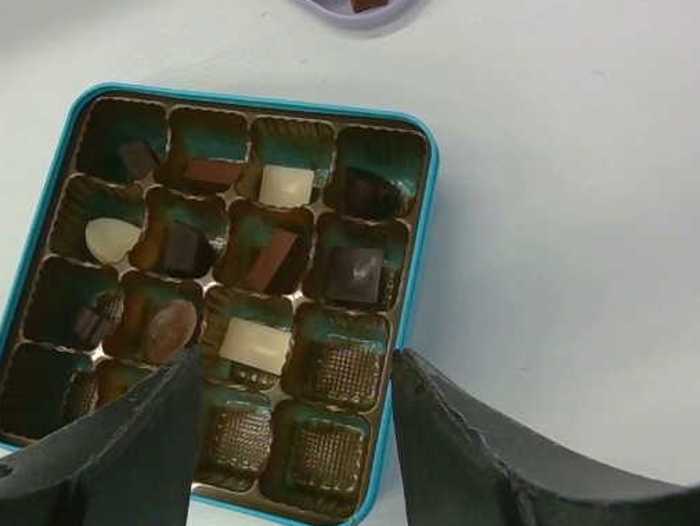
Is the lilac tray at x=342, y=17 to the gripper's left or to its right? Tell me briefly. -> Right, I think.
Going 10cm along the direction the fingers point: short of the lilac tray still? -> yes
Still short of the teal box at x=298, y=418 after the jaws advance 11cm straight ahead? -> no
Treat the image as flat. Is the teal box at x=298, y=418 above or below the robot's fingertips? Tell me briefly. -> The teal box at x=298, y=418 appears below the robot's fingertips in the image.
